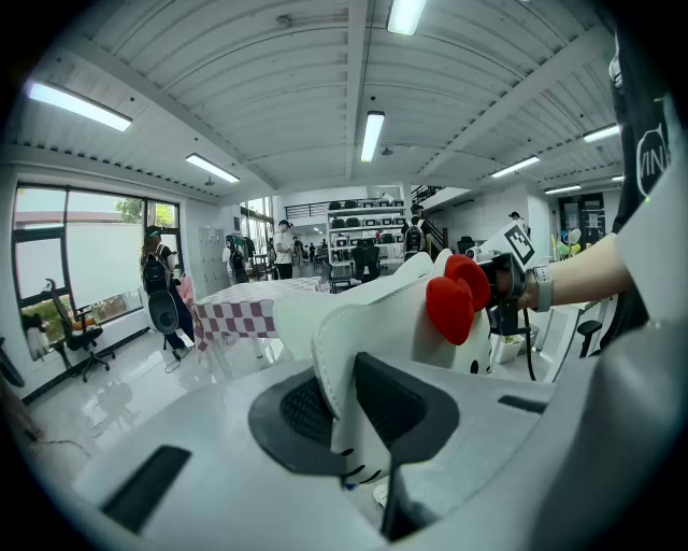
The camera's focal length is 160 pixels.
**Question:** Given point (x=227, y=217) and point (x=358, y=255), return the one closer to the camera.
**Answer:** The closer one is point (x=358, y=255).

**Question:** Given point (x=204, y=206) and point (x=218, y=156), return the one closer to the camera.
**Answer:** The closer one is point (x=218, y=156).

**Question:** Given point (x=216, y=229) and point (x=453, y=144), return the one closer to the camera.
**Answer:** The closer one is point (x=453, y=144).

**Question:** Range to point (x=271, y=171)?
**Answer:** Its depth is about 3.20 metres.

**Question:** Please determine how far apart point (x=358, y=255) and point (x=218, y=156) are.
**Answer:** They're about 3.25 metres apart.

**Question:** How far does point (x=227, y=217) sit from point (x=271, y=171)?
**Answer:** Estimated: 2.52 metres.

